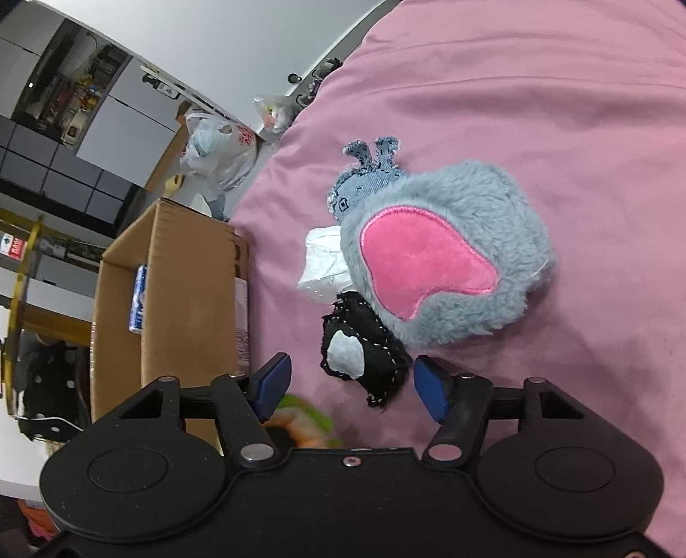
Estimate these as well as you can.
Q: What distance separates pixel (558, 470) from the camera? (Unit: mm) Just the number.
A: 44
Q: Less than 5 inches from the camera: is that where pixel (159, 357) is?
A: No.
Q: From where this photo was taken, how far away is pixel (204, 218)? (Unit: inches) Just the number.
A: 9.1
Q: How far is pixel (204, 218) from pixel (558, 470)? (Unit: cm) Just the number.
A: 26.0
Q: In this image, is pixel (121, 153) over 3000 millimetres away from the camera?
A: No.
